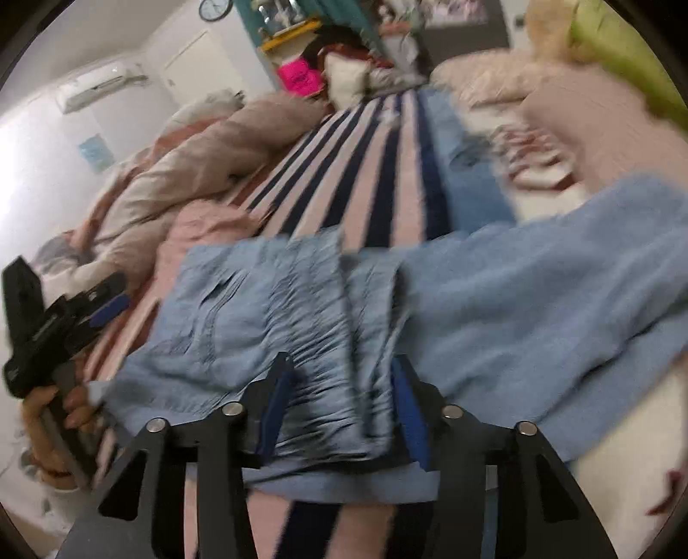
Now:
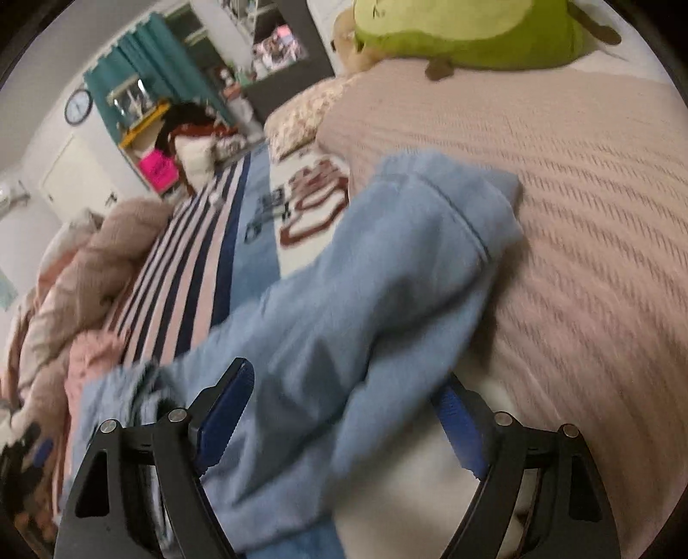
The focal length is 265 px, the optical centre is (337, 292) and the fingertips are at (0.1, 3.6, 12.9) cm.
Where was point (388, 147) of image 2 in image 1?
[633, 154]
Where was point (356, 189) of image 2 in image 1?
[597, 174]
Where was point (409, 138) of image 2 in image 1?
[652, 160]
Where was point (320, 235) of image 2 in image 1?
[555, 196]
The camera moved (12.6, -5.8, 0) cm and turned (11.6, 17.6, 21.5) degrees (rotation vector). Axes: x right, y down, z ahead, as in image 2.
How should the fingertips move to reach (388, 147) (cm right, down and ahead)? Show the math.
Match in image 1: (633, 154)
Lens distortion: too large to triangulate
Depth ≈ 18.8 cm
Right of the camera ≈ 4.1 cm
Down from the camera ≈ -11.7 cm
From the fingertips = (right, down, depth) - fingertips = (4.1, -11.7, 18.8) - (0.1, 3.6, 12.9) = (4.0, -15.3, 5.9) cm
Between the fingers? no
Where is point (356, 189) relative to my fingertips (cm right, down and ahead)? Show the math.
Match in image 1: (597, 174)
Lens distortion: too large to triangulate
Depth ≈ 23.2 cm
Right of the camera ≈ 1.7 cm
Down from the camera ≈ -9.5 cm
From the fingertips = (right, down, depth) - fingertips = (1.7, -9.5, 23.2) - (0.1, 3.6, 12.9) = (1.6, -13.1, 10.3) cm
Between the fingers? no
